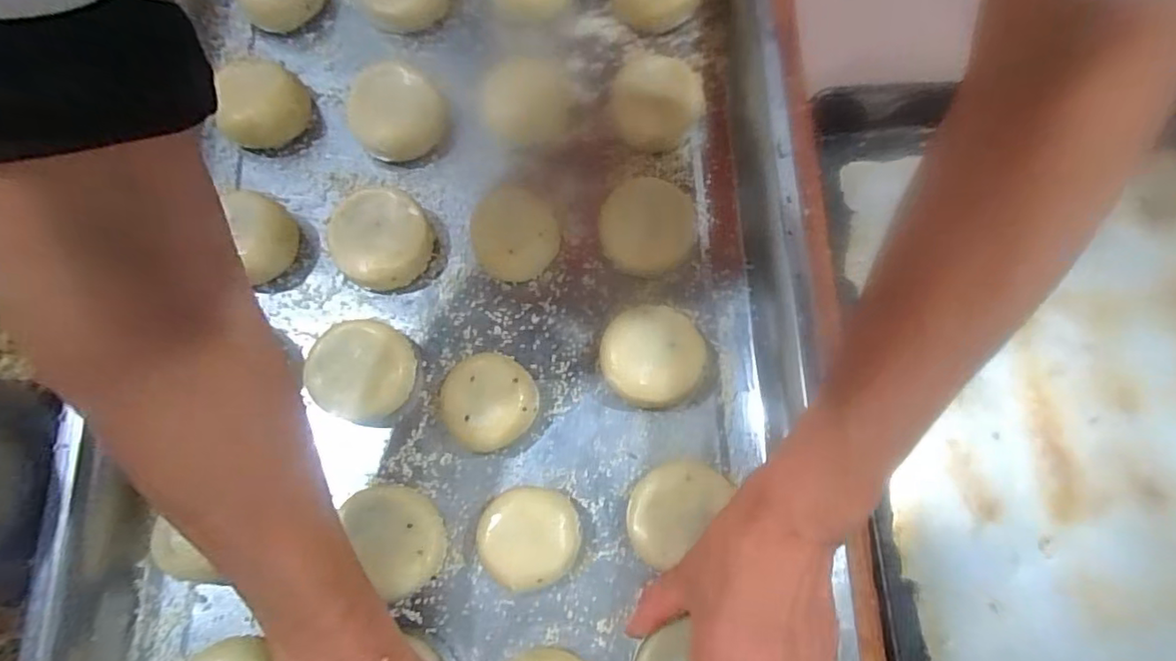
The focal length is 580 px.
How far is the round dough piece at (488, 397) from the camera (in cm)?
33.6
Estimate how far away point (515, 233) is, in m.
0.35
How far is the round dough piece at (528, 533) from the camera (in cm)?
32.0
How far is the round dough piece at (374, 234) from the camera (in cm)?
36.2
